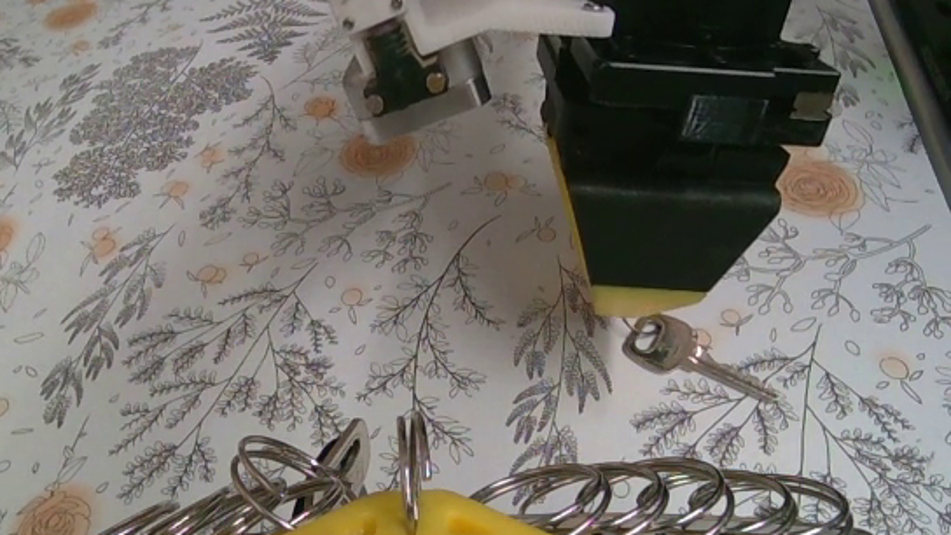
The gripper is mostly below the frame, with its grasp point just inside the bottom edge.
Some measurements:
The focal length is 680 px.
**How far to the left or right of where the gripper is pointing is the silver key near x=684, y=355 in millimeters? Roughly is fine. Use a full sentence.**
In the left-right direction, the silver key near x=684, y=355 is displaced from the claw by 101 millimeters to the right.

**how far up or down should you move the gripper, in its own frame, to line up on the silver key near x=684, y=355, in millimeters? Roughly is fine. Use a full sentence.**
For the arm to point straight at the silver key near x=684, y=355, its up/down shift in the gripper's frame is 61 millimeters down.

